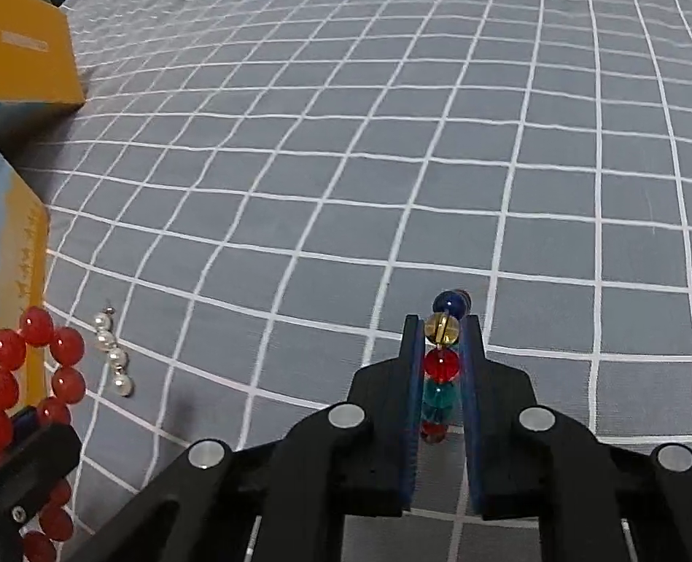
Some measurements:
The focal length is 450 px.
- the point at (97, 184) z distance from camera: 319 millimetres
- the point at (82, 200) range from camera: 313 millimetres
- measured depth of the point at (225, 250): 250 millimetres
